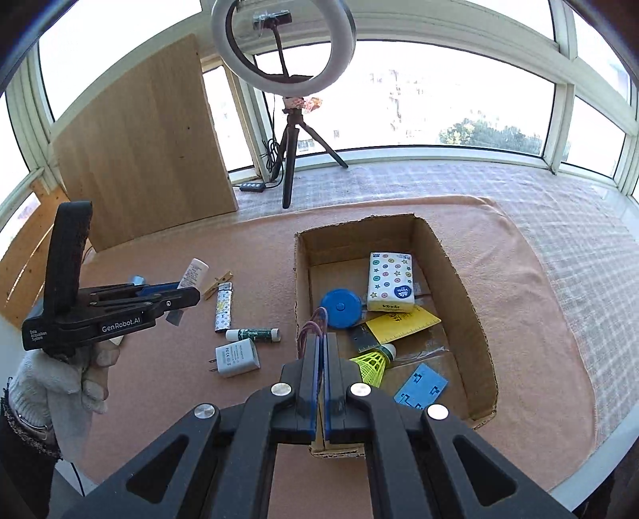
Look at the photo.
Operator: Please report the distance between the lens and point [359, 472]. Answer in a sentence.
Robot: Seen from the camera, point [359, 472] lies at a depth of 0.183 meters.
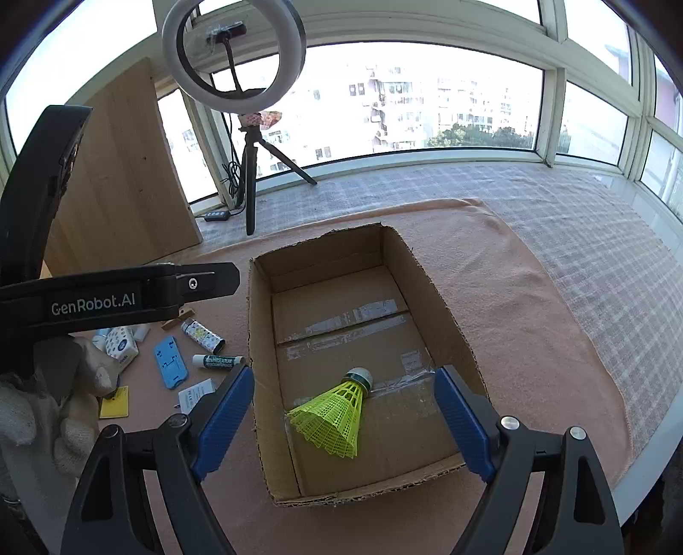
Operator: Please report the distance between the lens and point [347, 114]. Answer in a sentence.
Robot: Seen from the camera, point [347, 114] lies at a depth of 0.483 meters.
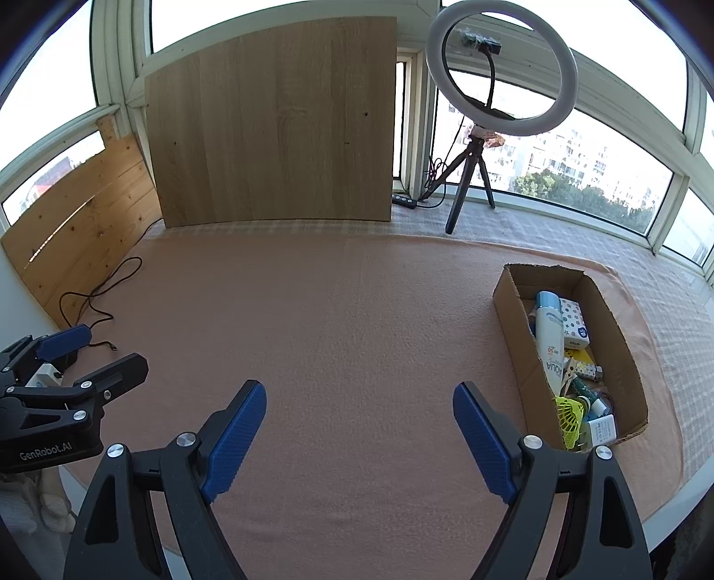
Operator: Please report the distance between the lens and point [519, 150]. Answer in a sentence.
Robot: Seen from the camera, point [519, 150] lies at a depth of 0.496 meters.
